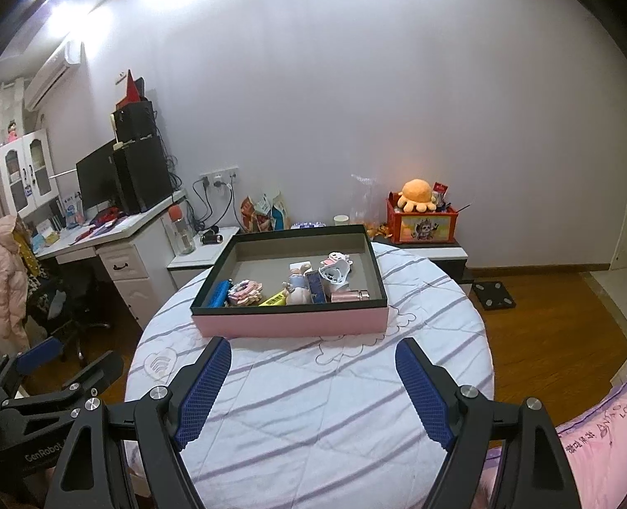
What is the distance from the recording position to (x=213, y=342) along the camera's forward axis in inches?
3.96

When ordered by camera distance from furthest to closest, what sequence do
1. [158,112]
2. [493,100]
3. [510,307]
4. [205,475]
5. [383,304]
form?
1. [510,307]
2. [158,112]
3. [493,100]
4. [383,304]
5. [205,475]

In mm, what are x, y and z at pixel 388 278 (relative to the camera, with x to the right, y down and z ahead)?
(133, 41, 440)

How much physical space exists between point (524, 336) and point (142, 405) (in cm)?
159.3

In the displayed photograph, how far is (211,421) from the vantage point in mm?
233

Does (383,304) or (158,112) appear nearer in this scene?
(383,304)

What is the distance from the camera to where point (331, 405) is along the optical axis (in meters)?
0.247

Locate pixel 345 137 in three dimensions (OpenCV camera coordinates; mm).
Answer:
(158, -583, 1163)

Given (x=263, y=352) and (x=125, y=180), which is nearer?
(x=263, y=352)

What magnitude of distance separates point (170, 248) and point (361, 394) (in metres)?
1.274

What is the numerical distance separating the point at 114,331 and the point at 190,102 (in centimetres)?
160.7

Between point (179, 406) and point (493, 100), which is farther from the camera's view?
point (493, 100)

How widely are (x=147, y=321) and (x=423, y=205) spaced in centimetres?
156.5

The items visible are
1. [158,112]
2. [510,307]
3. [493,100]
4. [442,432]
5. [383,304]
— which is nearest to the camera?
[442,432]

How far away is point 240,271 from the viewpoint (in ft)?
1.664

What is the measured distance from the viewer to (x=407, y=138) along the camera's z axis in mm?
1129

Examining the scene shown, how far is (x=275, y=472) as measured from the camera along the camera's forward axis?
0.179 metres

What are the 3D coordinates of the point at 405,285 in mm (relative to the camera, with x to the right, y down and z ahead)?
(157, 51, 414)

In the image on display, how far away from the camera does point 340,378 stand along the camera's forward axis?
0.916 ft

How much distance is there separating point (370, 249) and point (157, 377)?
0.405 m

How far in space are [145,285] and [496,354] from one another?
1772 millimetres

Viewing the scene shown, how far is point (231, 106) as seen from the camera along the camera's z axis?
3.656 feet

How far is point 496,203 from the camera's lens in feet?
4.013
